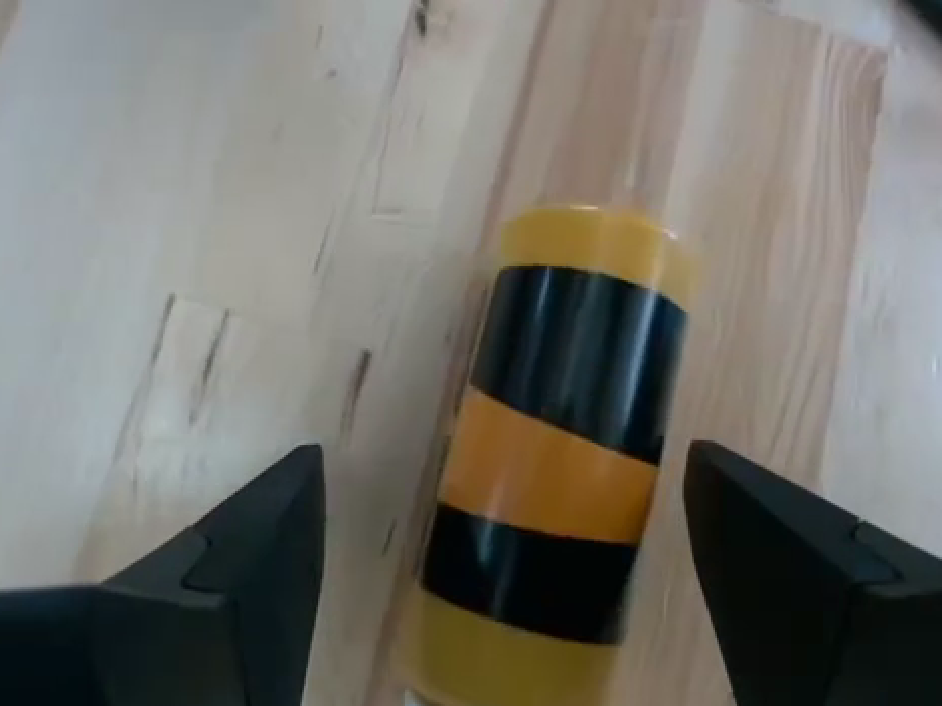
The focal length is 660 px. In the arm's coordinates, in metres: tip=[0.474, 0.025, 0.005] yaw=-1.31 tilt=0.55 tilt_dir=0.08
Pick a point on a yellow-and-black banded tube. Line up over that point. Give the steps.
Yellow-and-black banded tube: pixel (514, 604)
Spot straight below the gripper: (501, 481)
Gap right in the picture ≈ -0.002 m
Gap up in the picture ≈ -0.018 m
Picture right, in the arm's axes = (cos(yaw), sin(yaw)) = (cos(-1.31), sin(-1.31)) = (0.258, -0.966)
Picture up, in the arm's axes = (-sin(yaw), cos(yaw)) = (0.966, 0.258)
Move = gap right × picture right + gap up × picture up = -0.002 × (0.258, -0.966) + (-0.018) × (0.966, 0.258) = (-0.018, -0.003) m
Goal = tip + move = (0.474, 0.025) + (-0.018, -0.003) = (0.456, 0.022) m
Length of the move = √((-0.018)² + (-0.003)²) = 0.018 m
Lined up already (within 0.02 m)? 0.018 < 0.02, so yes
